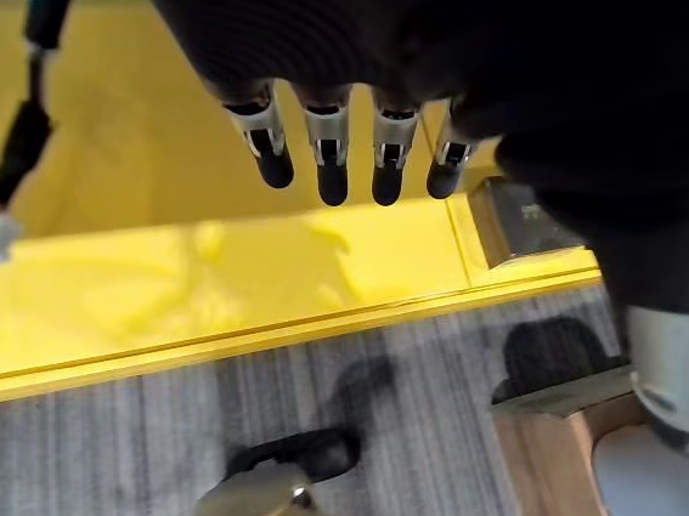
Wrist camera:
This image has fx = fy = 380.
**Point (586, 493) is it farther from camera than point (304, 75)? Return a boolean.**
True

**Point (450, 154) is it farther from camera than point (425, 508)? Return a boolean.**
False

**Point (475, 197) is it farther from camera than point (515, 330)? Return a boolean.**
False

